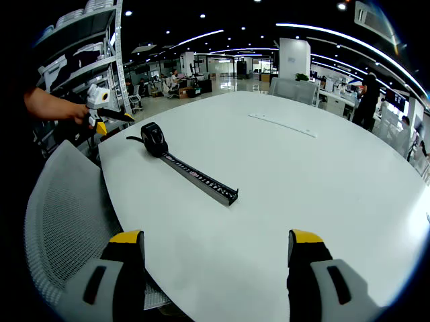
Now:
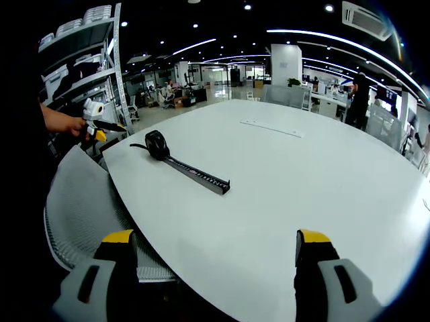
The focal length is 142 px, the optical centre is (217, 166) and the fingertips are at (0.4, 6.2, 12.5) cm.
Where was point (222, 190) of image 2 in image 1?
[228, 200]
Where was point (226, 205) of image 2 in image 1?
[232, 220]
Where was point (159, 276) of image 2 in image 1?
[153, 303]
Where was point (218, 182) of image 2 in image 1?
[224, 190]
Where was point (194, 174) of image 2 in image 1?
[195, 177]
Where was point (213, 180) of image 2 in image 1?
[217, 187]
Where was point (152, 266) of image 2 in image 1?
[147, 293]
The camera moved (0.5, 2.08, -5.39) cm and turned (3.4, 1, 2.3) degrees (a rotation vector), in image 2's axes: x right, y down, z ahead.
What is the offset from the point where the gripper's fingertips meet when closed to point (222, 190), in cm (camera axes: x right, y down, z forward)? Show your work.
Match in image 1: (228, 200)
Lens distortion: small
Corrected for the turn = (228, 200) rotated by (-3.4, -1, -2.3) degrees = (227, 209)
Disparity in y = 209 − 190 = 19 px
Pixels from centre = 209 − 166 = 43 px
Depth = (focal length × move down − pixels from centre × move ahead) ÷ disparity = (142 × 2.08 − 43 × (-5.39)) ÷ 19 = (295.36 − (-231.77)) ÷ 19 = 527.13 ÷ 19 = 27.7 cm
Right of the camera = (x − centre x) × depth ÷ focal length = (222 − 217) × 27.7 ÷ 142 = 1.0 cm
Down from the camera = (y − centre y) × depth ÷ focal length = (190 − 166) × 27.7 ÷ 142 = 4.7 cm
Offset = (right, down, depth) − fingertips = (1.0, 4.7, 27.7) − (0.4, 6.2, 12.5) = (0.6, -1.5, 15.2) cm
Between the fingers? no
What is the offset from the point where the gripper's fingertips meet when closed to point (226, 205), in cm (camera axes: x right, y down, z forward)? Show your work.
Match in image 1: (232, 220)
Lens distortion: small
Corrected for the turn = (232, 220) rotated by (-3.4, -1, -2.3) degrees = (232, 229)
Disparity in y = 229 − 205 = 24 px
Pixels from centre = 229 − 166 = 63 px
Depth = (focal length × move down − pixels from centre × move ahead) ÷ disparity = (142 × 2.08 − 63 × (-5.39)) ÷ 24 = (295.36 − (-339.57)) ÷ 24 = 634.93 ÷ 24 = 26.5 cm
Right of the camera ≈ 1.7 cm
Down from the camera ≈ 7.5 cm
Offset = (right, down, depth) − fingertips = (1.7, 7.5, 26.5) − (0.4, 6.2, 12.5) = (1.3, 1.3, 14.0) cm
Between the fingers? no
